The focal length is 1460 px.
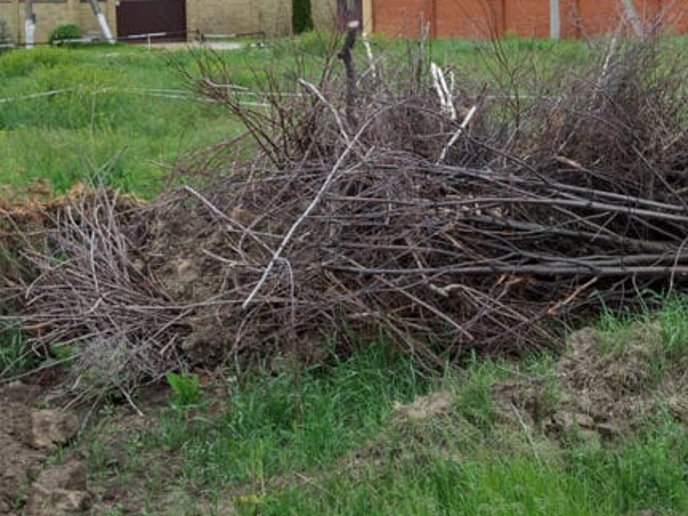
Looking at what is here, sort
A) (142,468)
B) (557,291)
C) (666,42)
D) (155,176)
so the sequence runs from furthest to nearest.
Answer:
(155,176), (666,42), (557,291), (142,468)

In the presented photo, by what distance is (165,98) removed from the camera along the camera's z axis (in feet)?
58.6

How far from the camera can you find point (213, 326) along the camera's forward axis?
23.4 ft

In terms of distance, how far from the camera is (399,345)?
6.98 m

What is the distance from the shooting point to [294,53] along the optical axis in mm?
8787

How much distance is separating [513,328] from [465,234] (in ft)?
1.89

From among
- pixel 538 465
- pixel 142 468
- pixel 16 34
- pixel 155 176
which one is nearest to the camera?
pixel 538 465

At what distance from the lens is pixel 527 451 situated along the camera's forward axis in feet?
18.0

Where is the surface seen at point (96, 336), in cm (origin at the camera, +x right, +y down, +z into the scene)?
(-115, 36, 723)

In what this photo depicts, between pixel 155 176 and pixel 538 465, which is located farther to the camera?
pixel 155 176

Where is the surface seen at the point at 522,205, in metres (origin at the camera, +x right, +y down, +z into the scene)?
(0.90, -0.26, 7.35)

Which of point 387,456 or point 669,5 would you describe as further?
point 669,5

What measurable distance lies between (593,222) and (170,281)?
2.18 metres

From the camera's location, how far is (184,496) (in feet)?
18.3

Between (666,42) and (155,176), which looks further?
(155,176)

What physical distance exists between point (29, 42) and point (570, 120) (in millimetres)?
37197

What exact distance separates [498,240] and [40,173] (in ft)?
18.9

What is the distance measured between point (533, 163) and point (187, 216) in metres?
2.03

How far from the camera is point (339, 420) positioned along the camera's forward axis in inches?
250

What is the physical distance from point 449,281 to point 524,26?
2865 cm

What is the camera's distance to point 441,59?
412 inches

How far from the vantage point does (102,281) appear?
770cm

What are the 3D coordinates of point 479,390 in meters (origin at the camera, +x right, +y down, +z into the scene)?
(0.56, 0.55, 6.11)
